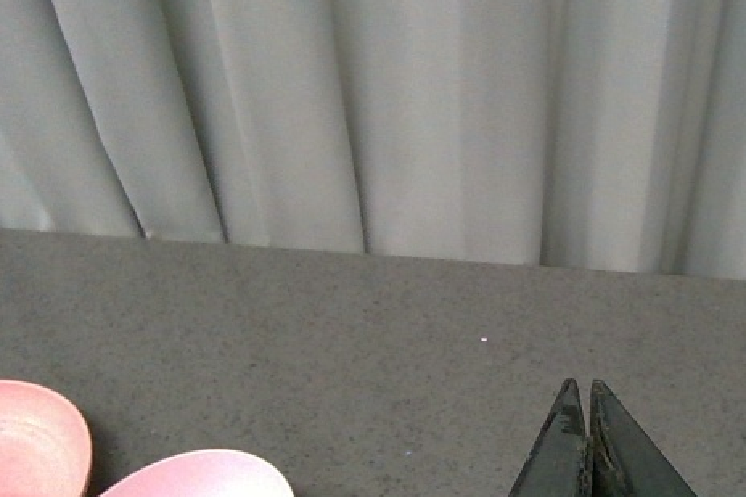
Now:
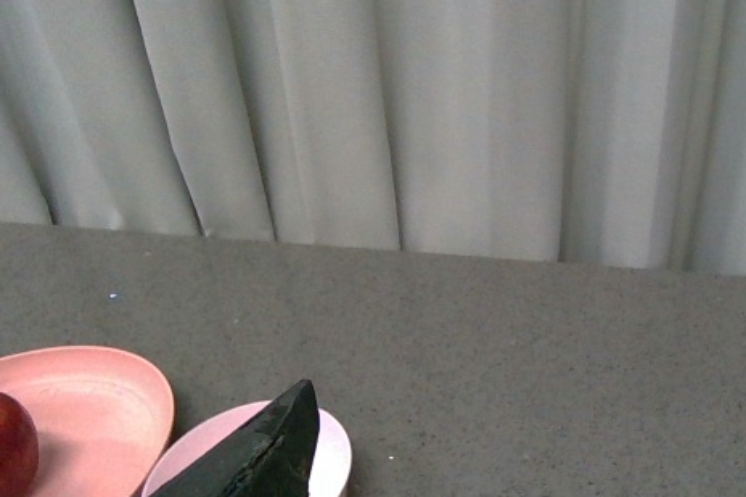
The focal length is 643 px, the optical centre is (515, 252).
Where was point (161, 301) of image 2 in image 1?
[91, 317]
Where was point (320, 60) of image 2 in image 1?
[266, 42]
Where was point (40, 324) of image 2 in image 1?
out of view
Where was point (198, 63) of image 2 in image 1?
[124, 45]
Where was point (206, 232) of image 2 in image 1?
[147, 233]
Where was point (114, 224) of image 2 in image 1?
[43, 224]
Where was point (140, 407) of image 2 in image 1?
[55, 453]
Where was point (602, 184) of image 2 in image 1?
[587, 180]
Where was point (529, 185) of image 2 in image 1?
[507, 183]
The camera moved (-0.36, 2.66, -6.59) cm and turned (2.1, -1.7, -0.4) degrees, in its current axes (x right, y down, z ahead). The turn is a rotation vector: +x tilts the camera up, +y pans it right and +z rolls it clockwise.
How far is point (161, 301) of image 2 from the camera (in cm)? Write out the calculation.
Same point in image 1: (91, 317)
Lens distortion: small
Corrected for the turn = (91, 317) rotated by (-2.1, 1.7, 0.4) degrees = (116, 337)
Shift in x = 116 − 161 = -45 px
Pixels from centre = 116 − 515 = -399 px
Depth = (focal length × move right − pixels from centre × move ahead) / shift = (643 × (-0.36) − (-399) × (-6.59)) / (-45) = (-231.48 − 2629.41) / (-45) = -2860.89 / (-45) = 63.6 cm
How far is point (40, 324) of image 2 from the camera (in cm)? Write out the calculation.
Same point in image 1: out of view, so can't triangulate
Depth ≈ 59.6 cm
